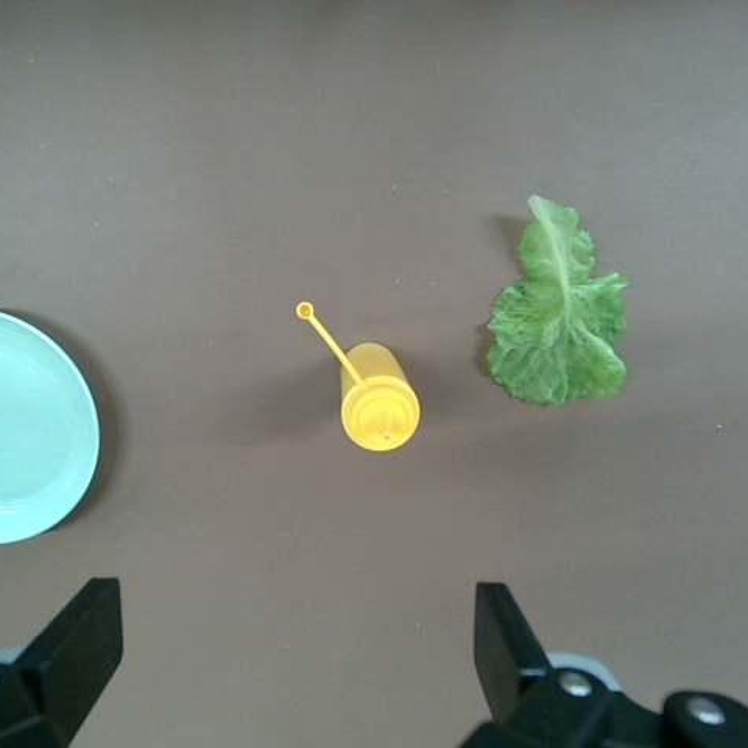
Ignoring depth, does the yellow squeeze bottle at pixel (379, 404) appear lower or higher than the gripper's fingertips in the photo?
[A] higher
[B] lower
A
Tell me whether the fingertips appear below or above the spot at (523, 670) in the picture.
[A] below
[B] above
B
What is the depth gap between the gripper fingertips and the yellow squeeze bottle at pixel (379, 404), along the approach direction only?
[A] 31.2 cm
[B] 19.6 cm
B
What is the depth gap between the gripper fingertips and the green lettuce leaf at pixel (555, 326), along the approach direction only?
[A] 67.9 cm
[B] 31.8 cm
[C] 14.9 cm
B
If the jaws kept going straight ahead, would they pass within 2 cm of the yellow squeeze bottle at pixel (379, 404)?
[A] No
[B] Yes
A
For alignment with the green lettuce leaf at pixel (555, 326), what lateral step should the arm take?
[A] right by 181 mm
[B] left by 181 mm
A
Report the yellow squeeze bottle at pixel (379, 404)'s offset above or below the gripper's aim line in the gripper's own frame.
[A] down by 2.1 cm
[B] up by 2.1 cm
B
